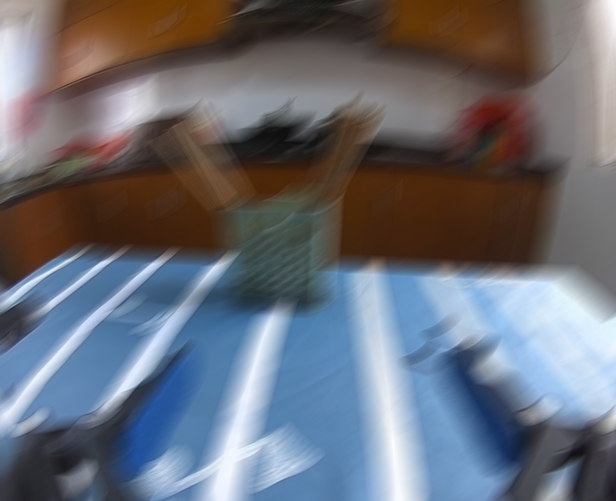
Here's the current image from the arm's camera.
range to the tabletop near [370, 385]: 11 inches
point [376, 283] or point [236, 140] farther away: Point [236, 140]
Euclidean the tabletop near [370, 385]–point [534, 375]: 8 inches
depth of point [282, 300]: 16 inches
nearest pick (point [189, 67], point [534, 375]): Point [534, 375]
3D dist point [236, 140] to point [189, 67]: 27 inches
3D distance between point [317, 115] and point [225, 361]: 73 inches
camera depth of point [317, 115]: 73 inches
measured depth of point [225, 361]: 12 inches
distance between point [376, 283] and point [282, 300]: 6 inches
